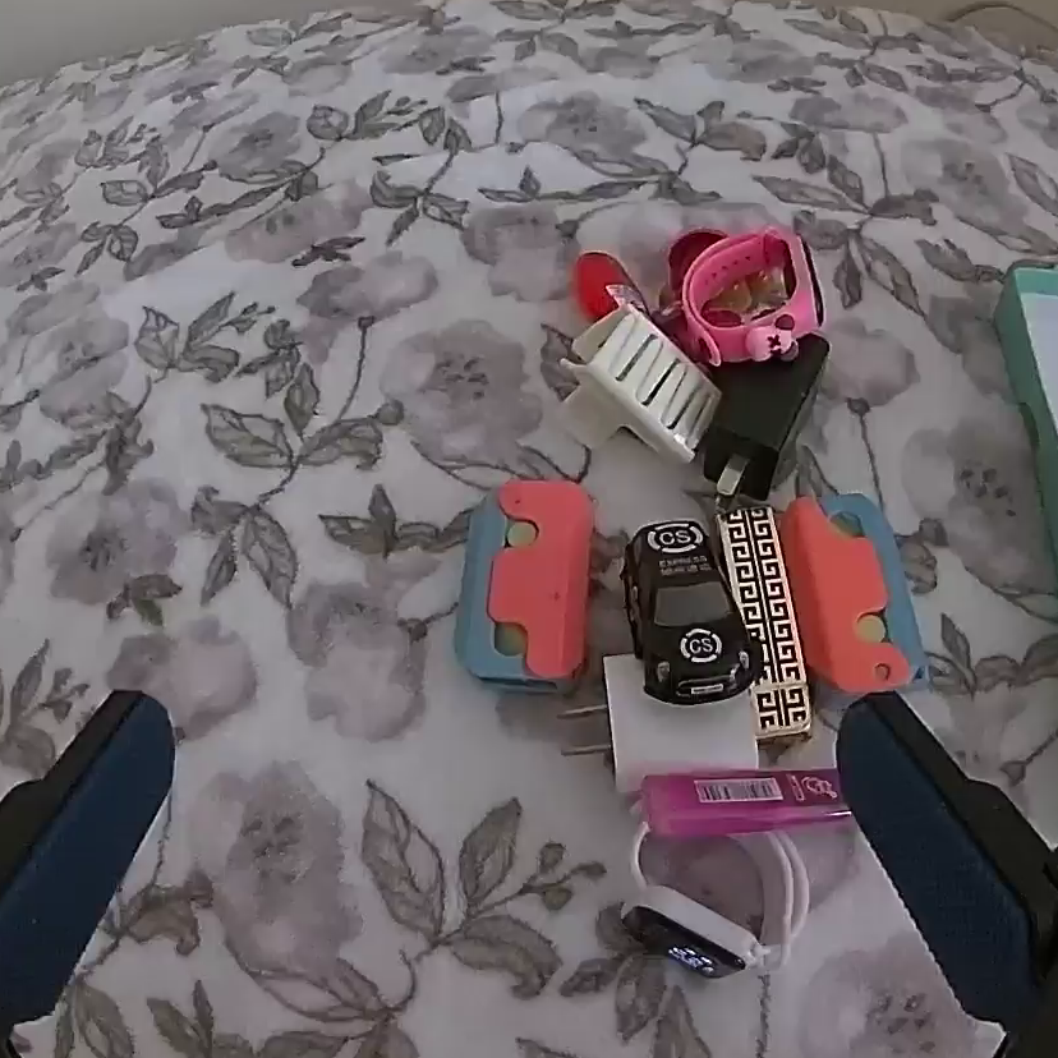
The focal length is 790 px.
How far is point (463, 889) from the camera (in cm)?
21.6
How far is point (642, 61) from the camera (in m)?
0.431
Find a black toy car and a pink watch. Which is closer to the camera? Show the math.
Black toy car: at (693, 647), depth ≈ 20.4 cm
Pink watch: at (713, 336), depth ≈ 25.2 cm
Depths: 20.4 < 25.2
Answer: black toy car
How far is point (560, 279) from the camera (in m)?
0.341
